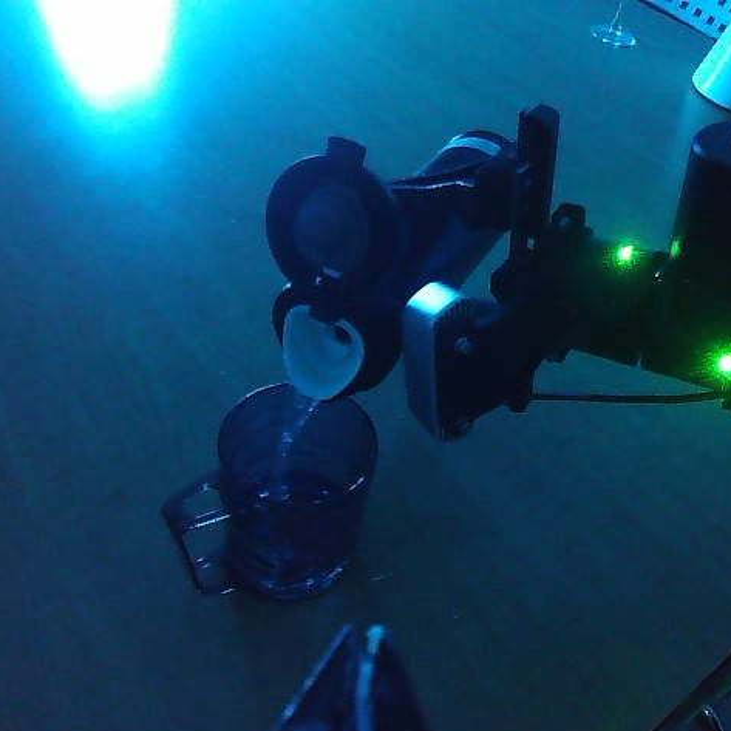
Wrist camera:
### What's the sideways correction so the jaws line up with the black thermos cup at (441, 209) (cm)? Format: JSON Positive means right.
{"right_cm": 1.2}

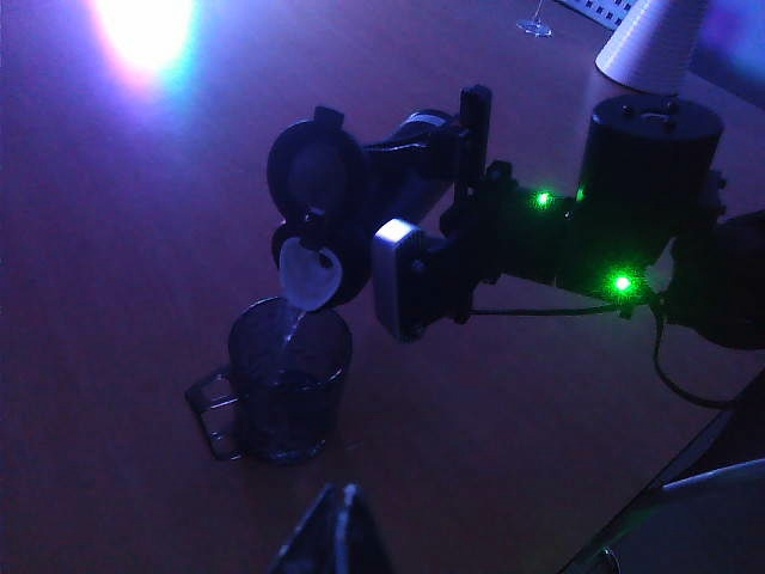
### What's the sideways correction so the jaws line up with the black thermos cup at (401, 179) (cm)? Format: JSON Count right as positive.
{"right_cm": 1.2}

